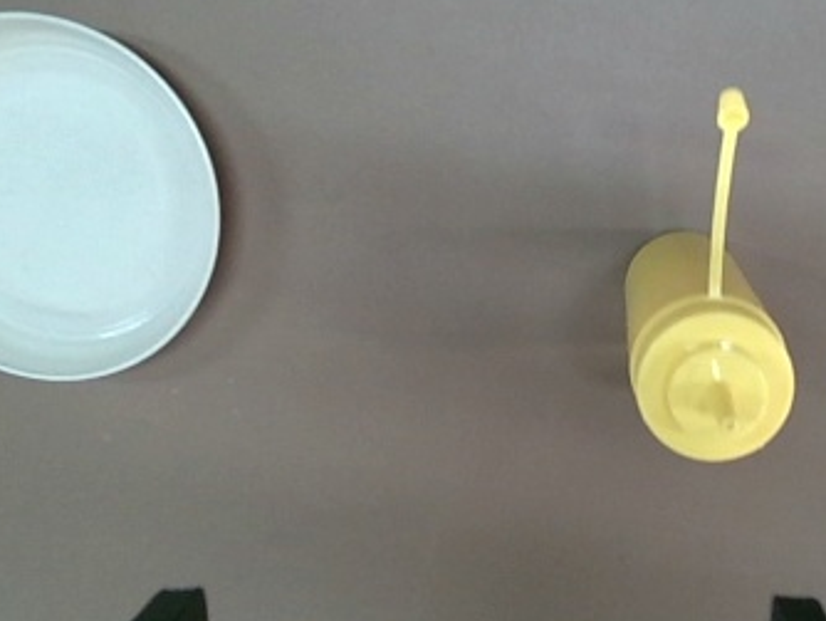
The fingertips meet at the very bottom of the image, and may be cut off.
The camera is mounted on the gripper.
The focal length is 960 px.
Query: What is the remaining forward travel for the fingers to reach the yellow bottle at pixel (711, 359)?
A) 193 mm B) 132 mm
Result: A
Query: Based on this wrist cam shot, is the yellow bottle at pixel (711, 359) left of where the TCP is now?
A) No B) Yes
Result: A
